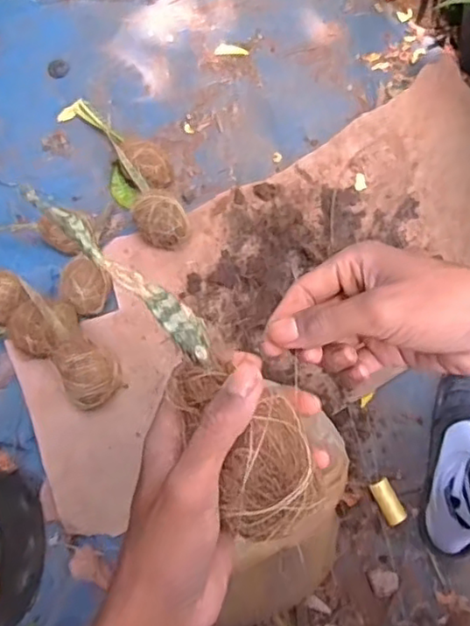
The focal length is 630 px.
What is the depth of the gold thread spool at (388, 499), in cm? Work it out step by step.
Edges: (377, 480), (400, 524)
Physical span ≈ 6.2 cm
Apparent span = √((400 − 377)² + (524 − 480)²) = 50 px
Depth = focal length × physical span ÷ apparent span = 630 × 6.2 ÷ 50 = 78.1 cm
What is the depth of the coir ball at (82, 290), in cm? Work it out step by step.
Edges: (62, 269), (106, 309)
Physical span ≈ 8.4 cm
Apparent span = √((106 − 62)² + (309 − 269)²) = 59 px
Depth = focal length × physical span ÷ apparent span = 630 × 8.4 ÷ 59 = 89.7 cm
